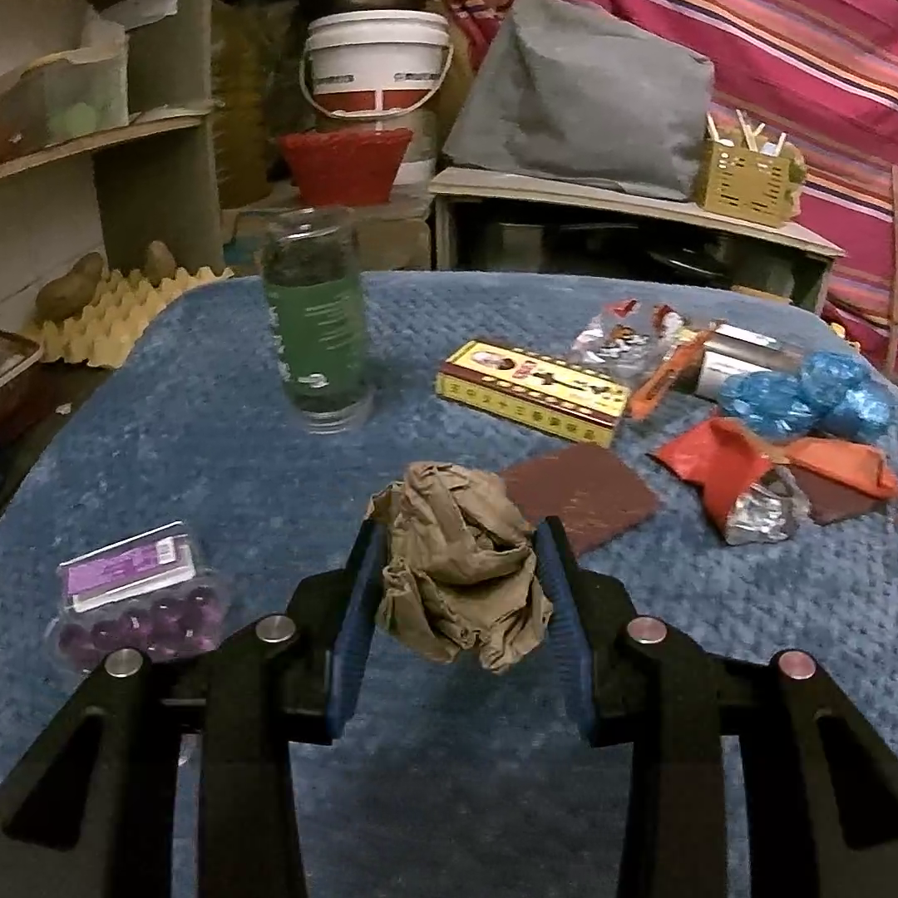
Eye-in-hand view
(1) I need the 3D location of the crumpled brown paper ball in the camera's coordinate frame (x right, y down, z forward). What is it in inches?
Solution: (0.0, 1.3, 3.9)
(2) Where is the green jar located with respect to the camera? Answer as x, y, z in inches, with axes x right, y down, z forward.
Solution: (-3.1, -1.6, 10.9)
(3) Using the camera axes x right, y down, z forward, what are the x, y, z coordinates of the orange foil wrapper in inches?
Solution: (5.8, 1.2, 9.0)
